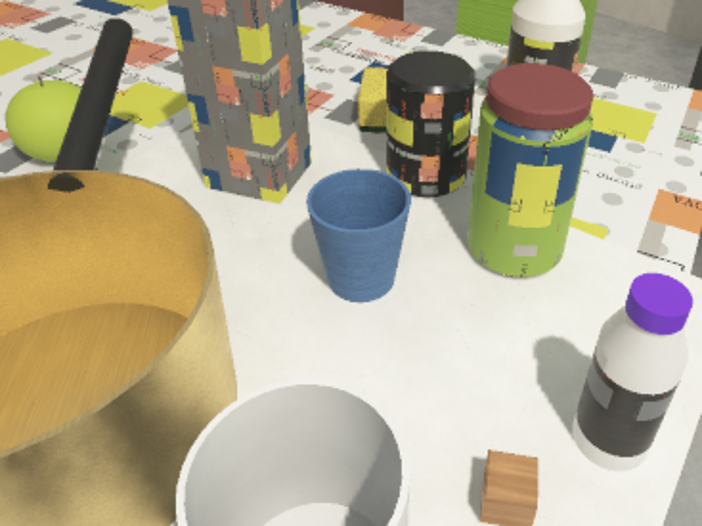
### Which one is deeper in the image, the box at (241, 65) or the jar at (528, 167)?
the box

### Checking: how far is the pot at (14, 360) from my camera right now?
455 mm

### Which is farther out, the bottle at (634, 373) or the surface at (351, 285)?
the surface at (351, 285)

### Please report the distance between the lens and the surface at (171, 155).
631 mm

### what is the distance from camera to the surface at (582, 241) minus the distance to the surface at (169, 467)
173 mm

### Who is nearer to the camera, the surface at (557, 385) or the surface at (680, 131)?
the surface at (557, 385)

### The bottle at (634, 373) and the pot at (14, 360): distance?
380 mm

### camera to the surface at (182, 393) distance pls
332 mm

